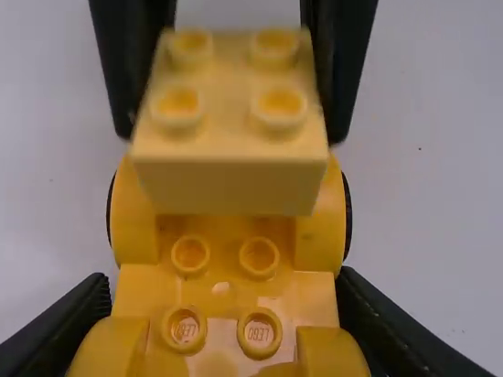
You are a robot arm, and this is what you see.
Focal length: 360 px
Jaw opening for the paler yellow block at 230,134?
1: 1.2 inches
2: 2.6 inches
1
